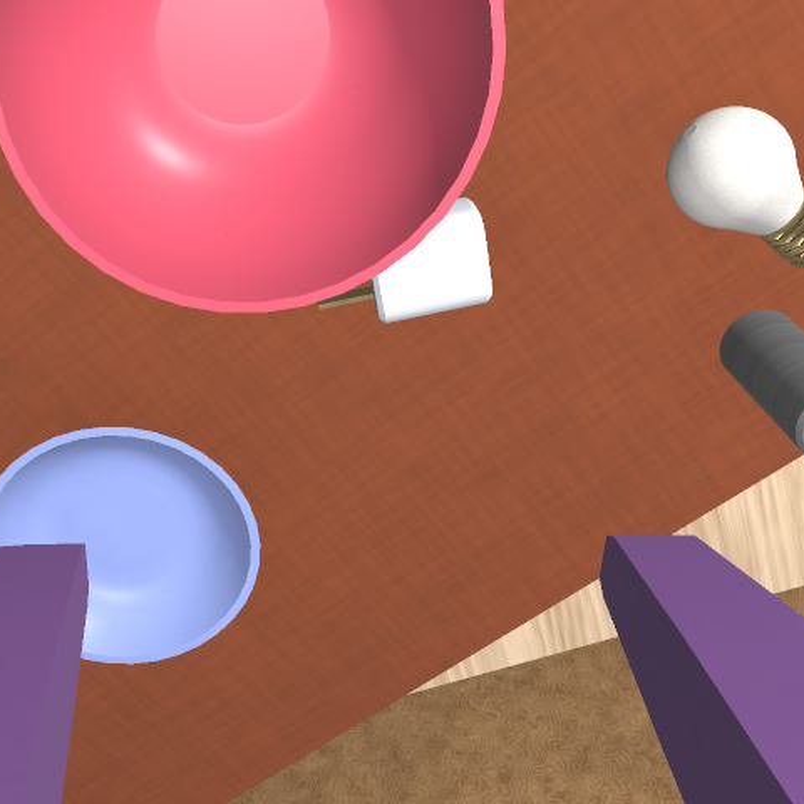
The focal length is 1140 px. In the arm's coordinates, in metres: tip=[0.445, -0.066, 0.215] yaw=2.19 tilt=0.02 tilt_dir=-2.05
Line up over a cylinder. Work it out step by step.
Cylinder: at (801, 387)
Where the gripper would land: (271, 66)
Gap right in the image ≈ 0.145 m
Gap up in the image ≈ -0.079 m
Image right, in the arm's axes = (cos(yaw), sin(yaw)) = (cos(2.19), sin(2.19)) = (-0.580, 0.814)
Image up, in the arm's axes = (-sin(yaw), cos(yaw)) = (-0.814, -0.580)
Move = gap right × image right + gap up × image up = 0.145 × (-0.580, 0.814) + (-0.079) × (-0.814, -0.580) = (-0.020, 0.164) m
Target = tip + move = (0.445, -0.066) + (-0.020, 0.164) = (0.425, 0.098) m
Length of the move = √((-0.020)² + 0.164²) = 0.165 m
Lined up before the move (within 0.02 m)? 0.165 ≥ 0.02, so no
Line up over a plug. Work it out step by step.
Plug: at (432, 272)
Where the gripper would land: (271, 66)
Gap right in the image ≈ 0.046 m
Gap up in the image ≈ -0.053 m
Image right, in the arm's axes = (cos(yaw), sin(yaw)) = (cos(2.19), sin(2.19)) = (-0.580, 0.814)
Image up, in the arm's axes = (-sin(yaw), cos(yaw)) = (-0.814, -0.580)
Move = gap right × image right + gap up × image up = 0.046 × (-0.580, 0.814) + (-0.053) × (-0.814, -0.580) = (0.016, 0.068) m
Target = tip + move = (0.445, -0.066) + (0.016, 0.068) = (0.461, 0.002) m
Length of the move = √(0.016² + 0.068²) = 0.070 m
Lined up before the move (within 0.02 m)? 0.070 ≥ 0.02, so no
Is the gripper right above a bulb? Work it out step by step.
Bulb: at (749, 183)
Where the gripper would land: (271, 66)
Gap right in the image ≈ 0.126 m
Gap up in the image ≈ -0.026 m
Image right, in the arm's axes = (cos(yaw), sin(yaw)) = (cos(2.19), sin(2.19)) = (-0.580, 0.814)
Image up, in the arm's axes = (-sin(yaw), cos(yaw)) = (-0.814, -0.580)
Move = gap right × image right + gap up × image up = 0.126 × (-0.580, 0.814) + (-0.026) × (-0.814, -0.580) = (-0.052, 0.118) m
Target = tip + move = (0.445, -0.066) + (-0.052, 0.118) = (0.393, 0.052) m
Length of the move = √((-0.052)² + 0.118²) = 0.129 m
Lined up (within 0.02 m)? 0.129 ≥ 0.02, so no
